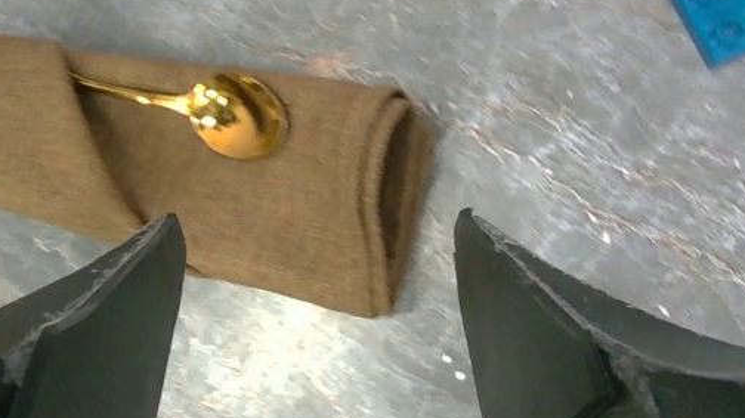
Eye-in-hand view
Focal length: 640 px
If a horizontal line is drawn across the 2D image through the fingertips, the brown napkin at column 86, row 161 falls above it.
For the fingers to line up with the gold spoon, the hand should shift 0.03 metres left.
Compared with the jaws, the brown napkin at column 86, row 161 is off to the left.
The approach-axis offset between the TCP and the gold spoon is 0.09 metres.
